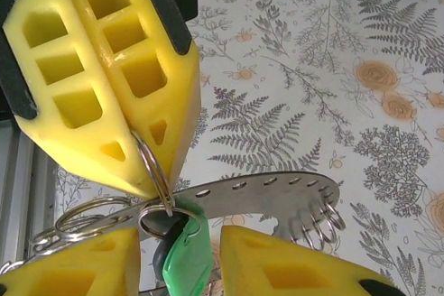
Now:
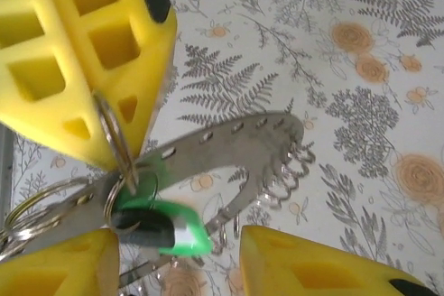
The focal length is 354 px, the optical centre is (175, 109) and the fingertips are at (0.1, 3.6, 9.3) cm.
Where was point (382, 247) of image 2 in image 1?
[421, 290]
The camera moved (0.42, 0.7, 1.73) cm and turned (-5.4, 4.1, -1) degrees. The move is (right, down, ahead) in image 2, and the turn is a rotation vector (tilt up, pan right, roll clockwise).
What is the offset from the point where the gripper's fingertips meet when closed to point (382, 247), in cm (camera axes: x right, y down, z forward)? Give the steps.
In image 1: (421, 290)
Lens distortion: small
With the camera's turn undone = (421, 290) rotated by (5.4, -4.1, 1) degrees = (374, 247)
Parallax in x = 374 - 382 = -8 px, too small to triangulate
Estimated depth ≈ 24.0 cm
Right of the camera ≈ 14.2 cm
Down from the camera ≈ 9.5 cm
From the fingertips = (right, down, depth) - fingertips = (14.2, 9.5, 24.0) - (0.1, 3.6, 9.3) = (14.1, 5.9, 14.7) cm
Is that point where the fingertips would close? no
